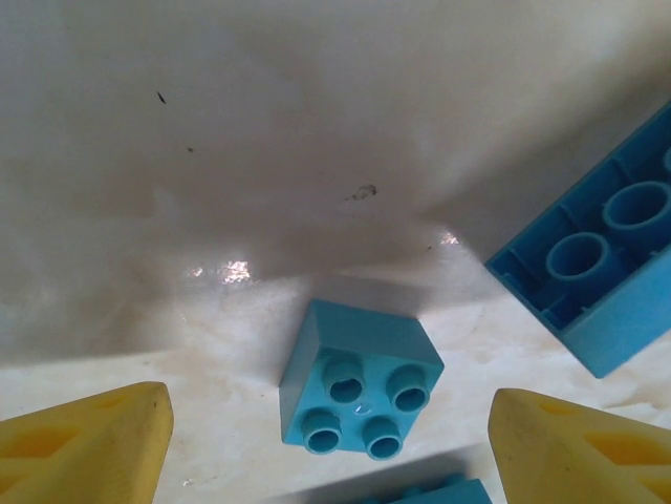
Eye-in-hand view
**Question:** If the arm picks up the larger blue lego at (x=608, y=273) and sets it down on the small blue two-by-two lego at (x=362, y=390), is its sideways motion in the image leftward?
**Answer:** yes

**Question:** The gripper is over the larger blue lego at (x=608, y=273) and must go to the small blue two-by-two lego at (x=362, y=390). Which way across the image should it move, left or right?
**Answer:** left

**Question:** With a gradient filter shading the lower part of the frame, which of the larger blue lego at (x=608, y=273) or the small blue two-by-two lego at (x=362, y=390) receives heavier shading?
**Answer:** the small blue two-by-two lego

